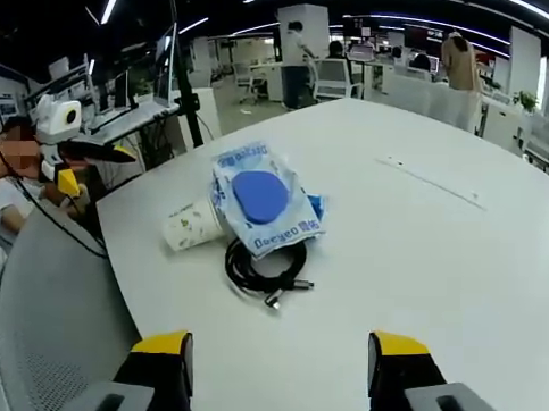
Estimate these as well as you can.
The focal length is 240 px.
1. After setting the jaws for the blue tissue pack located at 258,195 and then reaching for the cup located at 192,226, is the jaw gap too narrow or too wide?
Too wide
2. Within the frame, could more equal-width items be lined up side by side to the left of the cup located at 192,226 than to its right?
No
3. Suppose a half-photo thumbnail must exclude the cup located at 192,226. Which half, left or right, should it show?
Right
